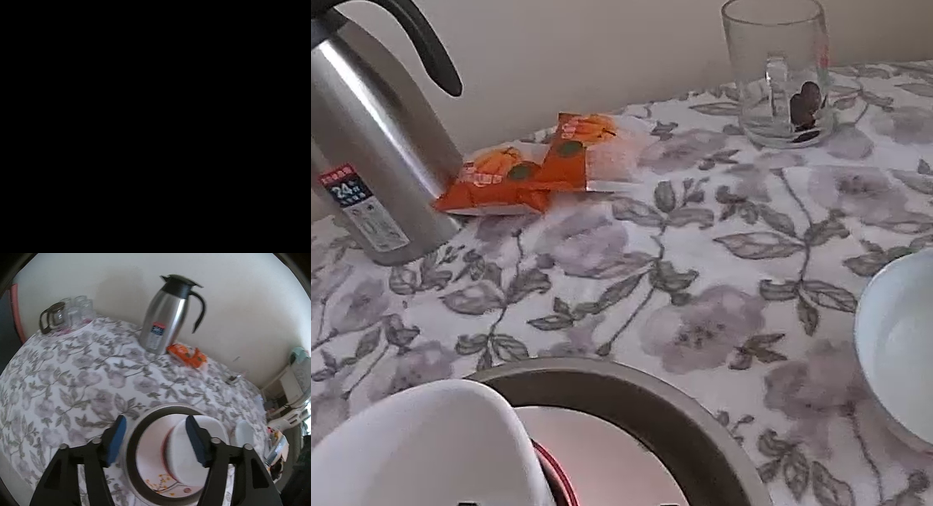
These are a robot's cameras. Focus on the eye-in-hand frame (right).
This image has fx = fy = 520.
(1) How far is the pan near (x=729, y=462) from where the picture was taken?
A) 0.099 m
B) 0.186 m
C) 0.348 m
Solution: B)
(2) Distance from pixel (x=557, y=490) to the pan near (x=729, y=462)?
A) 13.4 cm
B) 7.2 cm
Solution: B)
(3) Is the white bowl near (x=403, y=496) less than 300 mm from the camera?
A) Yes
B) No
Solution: A)
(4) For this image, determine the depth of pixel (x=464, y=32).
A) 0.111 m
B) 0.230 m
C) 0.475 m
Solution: C)
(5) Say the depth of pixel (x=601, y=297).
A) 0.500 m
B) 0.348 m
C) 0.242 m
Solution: B)
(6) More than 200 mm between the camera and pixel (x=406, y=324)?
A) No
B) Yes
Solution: B)
